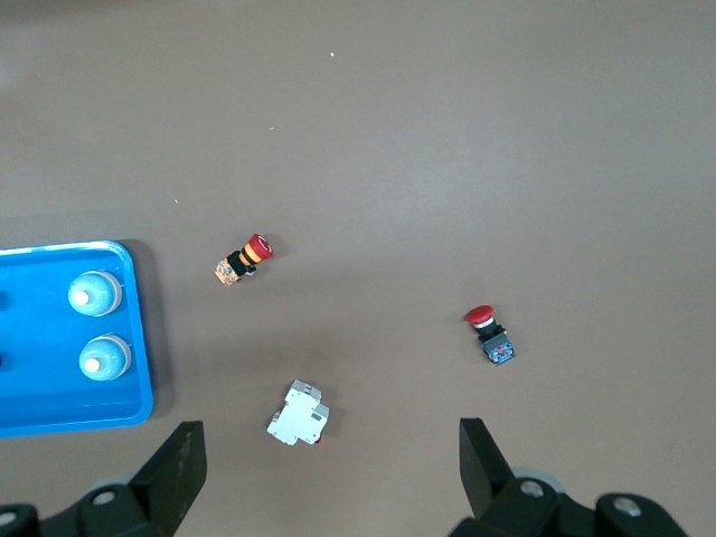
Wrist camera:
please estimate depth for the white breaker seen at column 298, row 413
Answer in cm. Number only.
59.8

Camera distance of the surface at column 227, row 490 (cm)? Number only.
64.8

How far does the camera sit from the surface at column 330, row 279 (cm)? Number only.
61.3

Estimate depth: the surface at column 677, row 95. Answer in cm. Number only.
58.1

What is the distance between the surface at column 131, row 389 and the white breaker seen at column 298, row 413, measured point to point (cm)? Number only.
25.2

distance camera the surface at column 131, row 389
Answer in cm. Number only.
63.0

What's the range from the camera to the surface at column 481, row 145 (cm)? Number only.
59.1

